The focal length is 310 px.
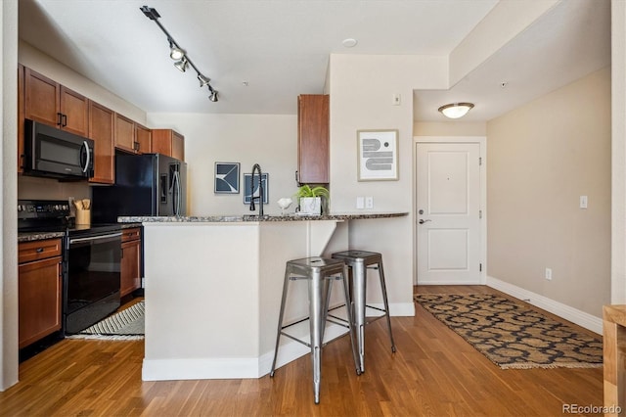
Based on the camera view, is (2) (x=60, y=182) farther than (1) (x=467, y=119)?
No

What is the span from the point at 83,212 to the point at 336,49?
3.26m

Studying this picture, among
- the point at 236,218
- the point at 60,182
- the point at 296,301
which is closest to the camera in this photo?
the point at 236,218

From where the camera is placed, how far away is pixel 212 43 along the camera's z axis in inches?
111

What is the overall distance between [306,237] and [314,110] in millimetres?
1500

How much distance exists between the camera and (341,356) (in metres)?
2.25

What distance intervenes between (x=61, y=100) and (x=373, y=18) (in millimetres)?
2909

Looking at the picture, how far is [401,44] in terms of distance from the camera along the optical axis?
114 inches

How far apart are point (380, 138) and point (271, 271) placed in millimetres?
1792

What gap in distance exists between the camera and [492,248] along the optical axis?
4.22 meters

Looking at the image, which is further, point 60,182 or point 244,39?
point 60,182

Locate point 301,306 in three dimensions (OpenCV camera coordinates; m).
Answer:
(-0.08, 0.71, 2.23)

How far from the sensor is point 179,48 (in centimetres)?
272

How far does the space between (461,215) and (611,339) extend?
3.23m

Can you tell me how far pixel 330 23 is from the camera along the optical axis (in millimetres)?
2520

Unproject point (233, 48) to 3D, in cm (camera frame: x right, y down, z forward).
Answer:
(-75, -151, 291)

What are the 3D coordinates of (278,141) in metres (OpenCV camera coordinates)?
(-0.56, -1.07, 4.95)

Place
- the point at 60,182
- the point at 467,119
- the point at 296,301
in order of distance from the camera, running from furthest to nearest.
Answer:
the point at 467,119, the point at 60,182, the point at 296,301

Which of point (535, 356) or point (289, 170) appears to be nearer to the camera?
point (535, 356)

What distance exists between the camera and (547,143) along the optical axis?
3.29m

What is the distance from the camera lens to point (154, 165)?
3.74 metres

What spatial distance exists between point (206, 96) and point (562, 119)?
161 inches

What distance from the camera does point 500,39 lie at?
2363 millimetres
